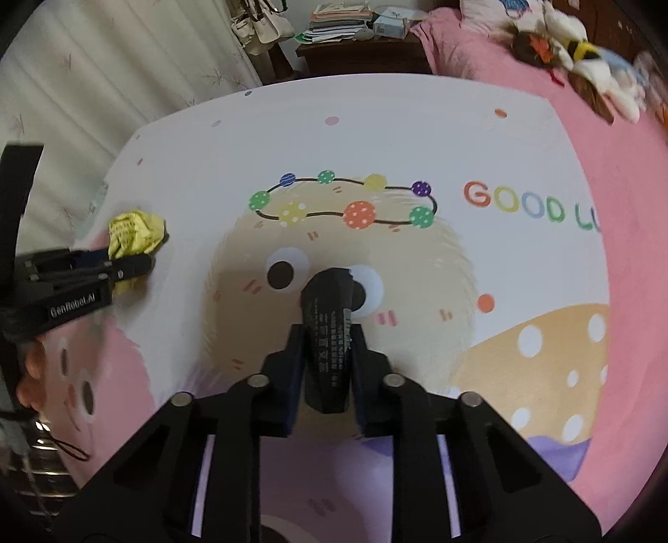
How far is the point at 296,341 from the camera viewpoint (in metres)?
0.102

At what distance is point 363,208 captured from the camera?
152 mm

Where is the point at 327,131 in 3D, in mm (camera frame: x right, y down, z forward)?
(0, -106, 186)

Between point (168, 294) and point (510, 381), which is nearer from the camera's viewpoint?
point (510, 381)

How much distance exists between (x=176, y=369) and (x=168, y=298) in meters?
0.055

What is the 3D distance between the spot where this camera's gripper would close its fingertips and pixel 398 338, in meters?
0.035

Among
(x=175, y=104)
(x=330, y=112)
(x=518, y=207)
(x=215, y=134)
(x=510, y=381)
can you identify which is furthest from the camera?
(x=175, y=104)

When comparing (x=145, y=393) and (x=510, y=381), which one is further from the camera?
(x=145, y=393)

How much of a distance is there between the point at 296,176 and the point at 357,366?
13.7 cm

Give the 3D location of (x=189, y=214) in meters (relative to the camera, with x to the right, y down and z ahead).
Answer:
(-0.117, -0.043, 0.192)

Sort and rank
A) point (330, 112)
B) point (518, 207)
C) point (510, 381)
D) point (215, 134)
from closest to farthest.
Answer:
1. point (510, 381)
2. point (518, 207)
3. point (330, 112)
4. point (215, 134)

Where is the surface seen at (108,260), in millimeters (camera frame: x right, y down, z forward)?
(-159, -3, 135)

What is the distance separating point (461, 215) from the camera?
13.5 cm

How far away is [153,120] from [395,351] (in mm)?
669

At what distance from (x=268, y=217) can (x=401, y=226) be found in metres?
0.086

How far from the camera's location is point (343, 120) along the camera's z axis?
18.7cm

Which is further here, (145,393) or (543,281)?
(145,393)

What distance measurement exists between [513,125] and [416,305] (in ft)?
0.591

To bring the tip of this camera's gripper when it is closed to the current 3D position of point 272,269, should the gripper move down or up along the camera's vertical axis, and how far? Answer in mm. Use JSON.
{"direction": "up", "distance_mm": 33}

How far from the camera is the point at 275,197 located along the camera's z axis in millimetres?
172

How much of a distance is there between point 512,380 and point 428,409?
7.8 cm

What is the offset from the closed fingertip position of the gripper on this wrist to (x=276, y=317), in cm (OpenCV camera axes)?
(-3.0, -0.7, 1.1)

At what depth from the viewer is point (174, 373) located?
0.469 feet

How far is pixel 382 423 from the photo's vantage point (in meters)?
0.064

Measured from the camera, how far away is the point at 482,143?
0.149m

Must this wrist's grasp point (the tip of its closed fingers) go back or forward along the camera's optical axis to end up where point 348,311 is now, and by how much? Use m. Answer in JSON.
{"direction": "back", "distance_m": 0.022}

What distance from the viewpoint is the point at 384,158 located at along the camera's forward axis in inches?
6.41
